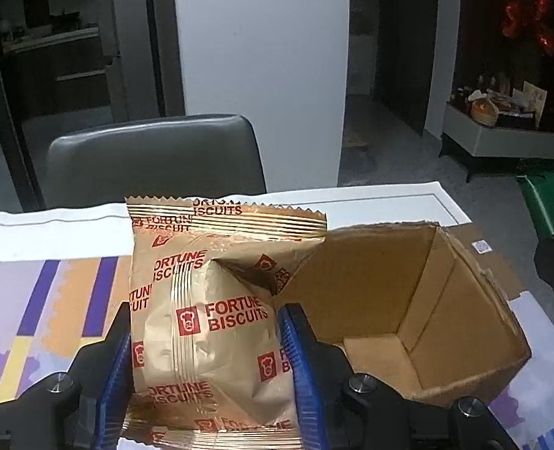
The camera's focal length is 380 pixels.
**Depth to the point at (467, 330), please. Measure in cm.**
26.9 cm

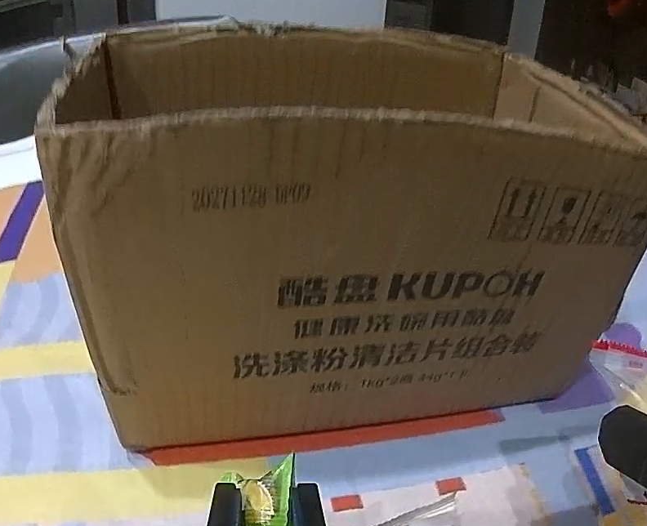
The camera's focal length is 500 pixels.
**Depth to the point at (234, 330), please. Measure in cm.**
16.7 cm

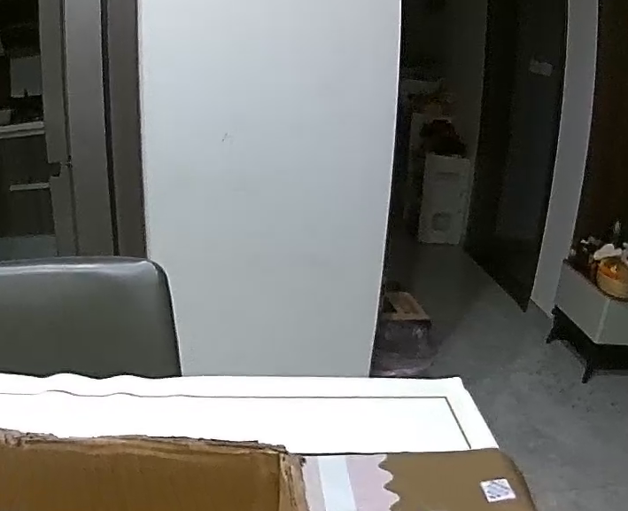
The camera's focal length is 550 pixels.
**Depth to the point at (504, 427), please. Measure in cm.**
174.1 cm

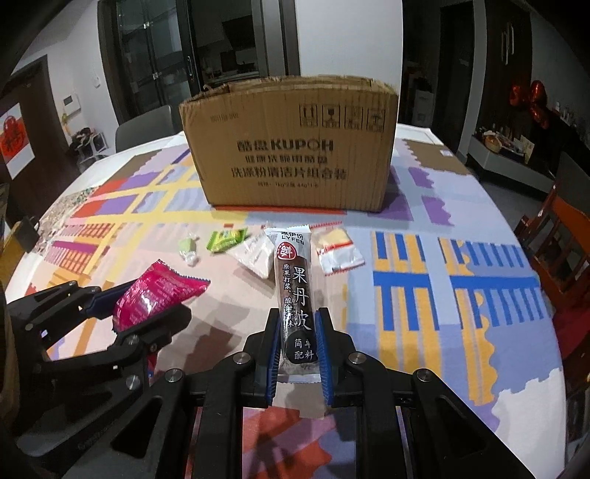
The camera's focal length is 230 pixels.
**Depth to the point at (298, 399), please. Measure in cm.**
14.4 cm

